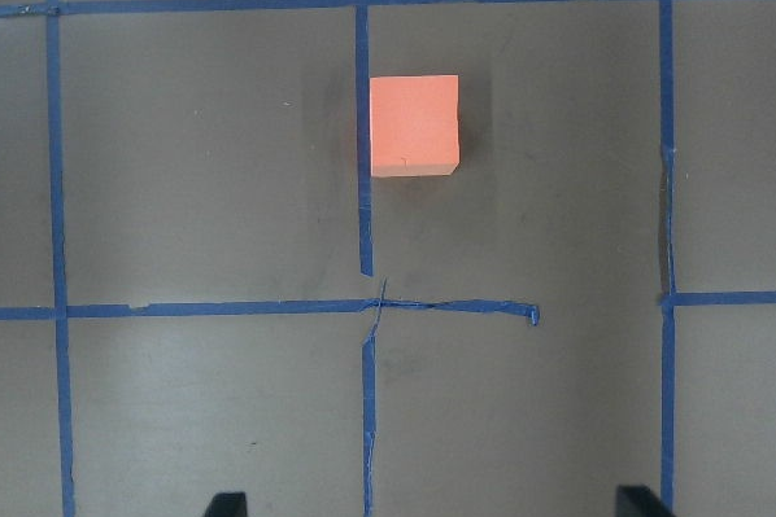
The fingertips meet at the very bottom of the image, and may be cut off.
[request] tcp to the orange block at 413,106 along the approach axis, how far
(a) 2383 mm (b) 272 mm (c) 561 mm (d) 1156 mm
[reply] b
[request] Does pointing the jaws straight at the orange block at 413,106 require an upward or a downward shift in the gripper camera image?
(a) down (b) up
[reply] b
